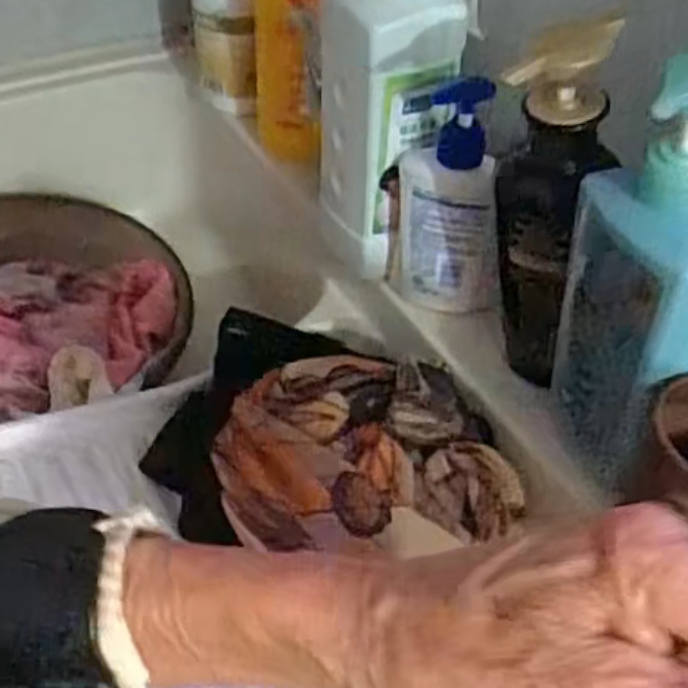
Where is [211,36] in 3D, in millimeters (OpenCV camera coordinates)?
(-119, -275, 835)

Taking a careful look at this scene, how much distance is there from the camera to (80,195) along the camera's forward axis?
3.097 ft

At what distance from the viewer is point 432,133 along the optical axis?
0.619 metres

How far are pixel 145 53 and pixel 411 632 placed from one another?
32.80 inches

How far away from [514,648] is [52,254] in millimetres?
786

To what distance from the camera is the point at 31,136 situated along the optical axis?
911 mm

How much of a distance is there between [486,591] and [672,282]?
0.273m

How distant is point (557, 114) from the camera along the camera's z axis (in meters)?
0.490

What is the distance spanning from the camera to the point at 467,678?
7.96 inches

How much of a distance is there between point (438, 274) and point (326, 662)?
0.467 m

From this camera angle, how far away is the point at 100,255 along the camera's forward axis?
2.980 ft

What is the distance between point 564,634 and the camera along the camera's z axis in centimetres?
19.8

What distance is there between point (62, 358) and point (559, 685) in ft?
1.973

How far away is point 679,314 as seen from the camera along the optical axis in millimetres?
453

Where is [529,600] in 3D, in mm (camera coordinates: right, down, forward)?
(41, 56, 201)

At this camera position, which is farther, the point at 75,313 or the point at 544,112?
the point at 75,313

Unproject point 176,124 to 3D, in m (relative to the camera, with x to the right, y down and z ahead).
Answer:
(-0.169, -0.220, 0.936)

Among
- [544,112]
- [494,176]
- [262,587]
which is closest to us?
[262,587]

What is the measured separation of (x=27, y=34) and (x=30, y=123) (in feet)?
0.424

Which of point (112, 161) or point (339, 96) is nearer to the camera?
point (339, 96)

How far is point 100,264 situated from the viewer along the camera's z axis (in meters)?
0.902

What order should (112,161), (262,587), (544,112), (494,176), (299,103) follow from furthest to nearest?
(112,161)
(299,103)
(494,176)
(544,112)
(262,587)
